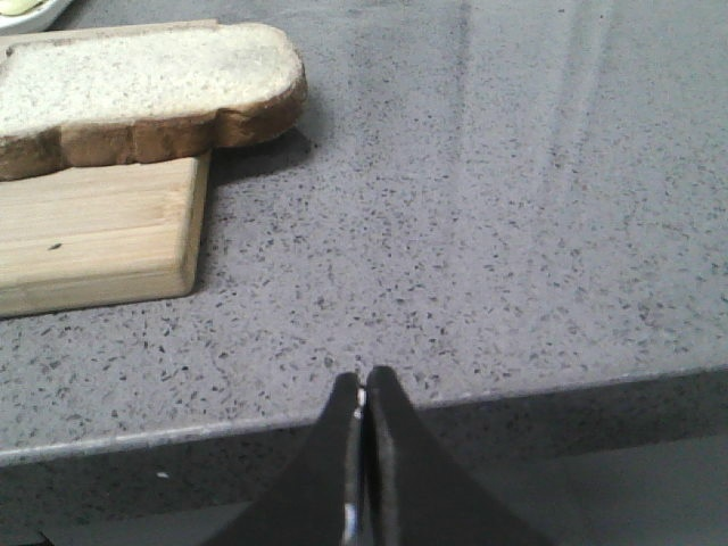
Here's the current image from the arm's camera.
Input: Looking at this photo, what's the depth of pixel (600,138)? I need it in cm. Digits only.
Output: 25.8
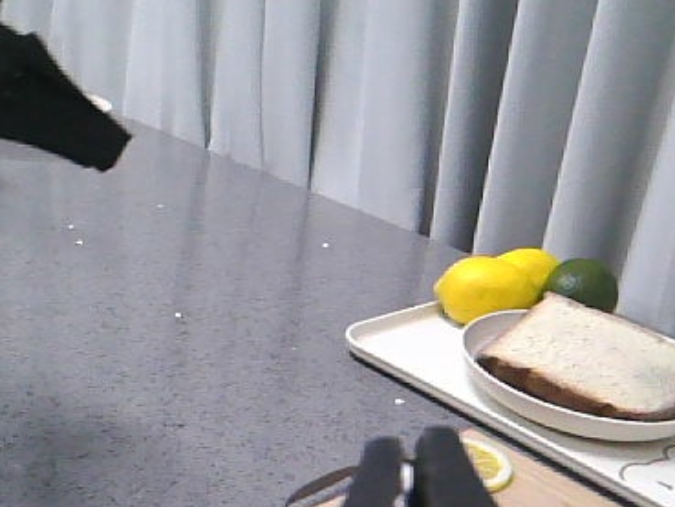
Input: Looking at this photo, what's the depth of pixel (278,8)? I need it in cm. Digits only.
Output: 116.9
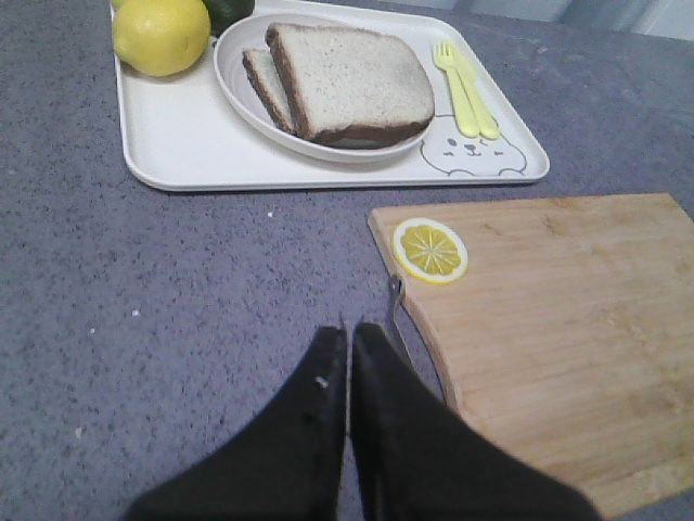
Input: Looking at this photo, what's the depth of pixel (30,180)? I need it in cm. Digits only.
Output: 35.0
